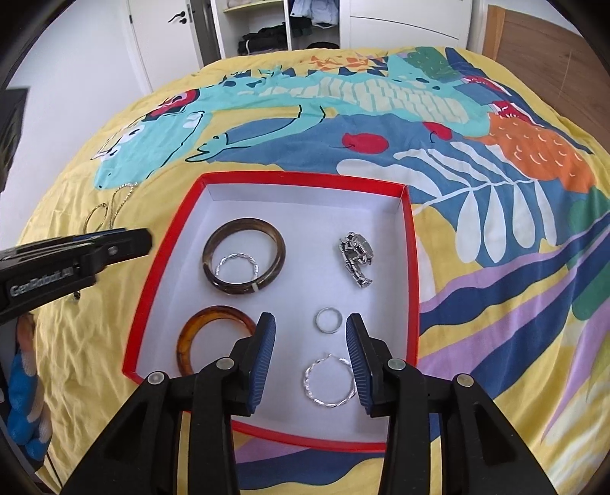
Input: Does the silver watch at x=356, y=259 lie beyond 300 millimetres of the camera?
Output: Nope
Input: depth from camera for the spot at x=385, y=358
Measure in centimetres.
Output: 8.3
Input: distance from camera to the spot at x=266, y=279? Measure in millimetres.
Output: 184
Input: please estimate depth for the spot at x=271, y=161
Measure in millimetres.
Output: 267
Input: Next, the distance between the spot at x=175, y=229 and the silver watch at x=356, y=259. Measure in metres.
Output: 0.165
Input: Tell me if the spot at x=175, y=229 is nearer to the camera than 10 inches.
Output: Yep
